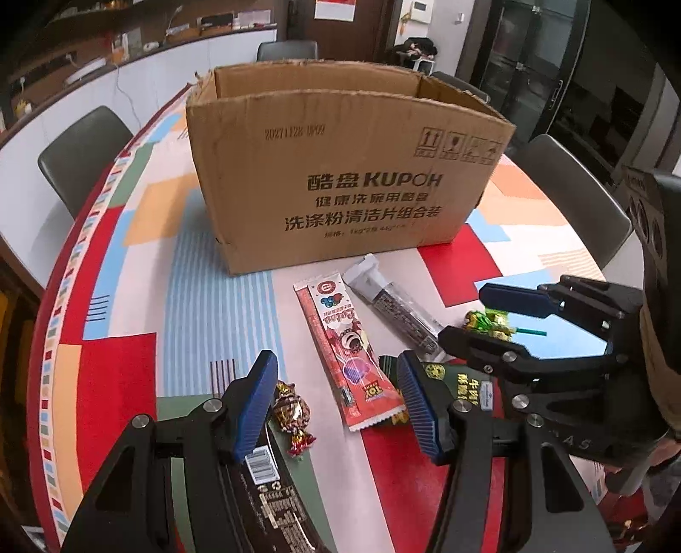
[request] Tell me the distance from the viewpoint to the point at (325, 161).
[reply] 5.7 inches.
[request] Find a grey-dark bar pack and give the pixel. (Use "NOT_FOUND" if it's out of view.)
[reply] (396, 306)
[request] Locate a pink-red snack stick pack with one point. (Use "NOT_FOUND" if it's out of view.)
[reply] (347, 353)
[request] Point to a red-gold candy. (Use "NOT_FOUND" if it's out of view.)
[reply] (291, 412)
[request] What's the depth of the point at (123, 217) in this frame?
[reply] 9.8 inches.
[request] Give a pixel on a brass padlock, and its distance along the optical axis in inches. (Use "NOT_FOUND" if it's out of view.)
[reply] NOT_FOUND
